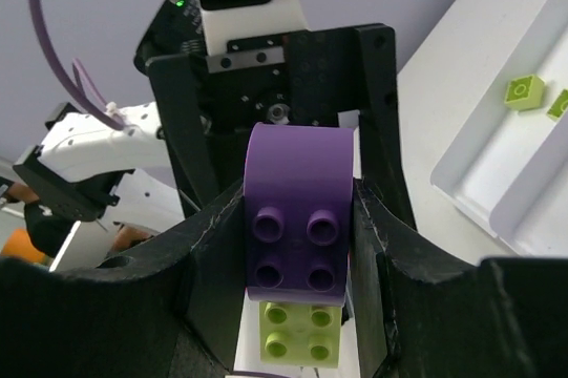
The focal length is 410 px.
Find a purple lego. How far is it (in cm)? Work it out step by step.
Position in the image: (299, 165)
Endpoints: (292, 302), (301, 126)
Apparent size = sqrt((301 - 292)^2 + (302 - 126)^2) = 176 px
Physical size: about 5.6 cm
Distance = focal length * physical size / apparent size = 410 * 5.6 / 176 = 13.0 cm
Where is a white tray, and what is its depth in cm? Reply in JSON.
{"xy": [530, 175], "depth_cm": 39.0}
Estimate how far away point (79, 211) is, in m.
0.510
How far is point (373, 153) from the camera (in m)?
0.227
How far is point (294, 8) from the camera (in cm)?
23.1
